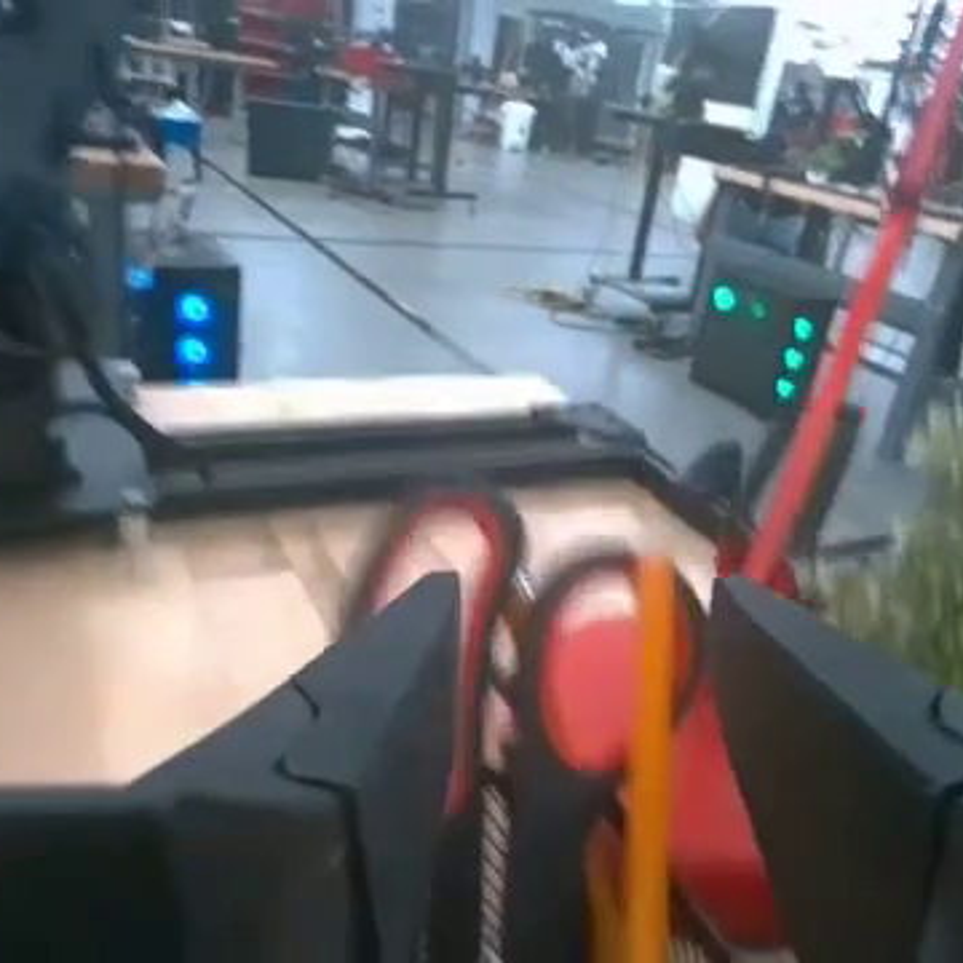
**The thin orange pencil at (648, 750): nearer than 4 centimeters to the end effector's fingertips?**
No.

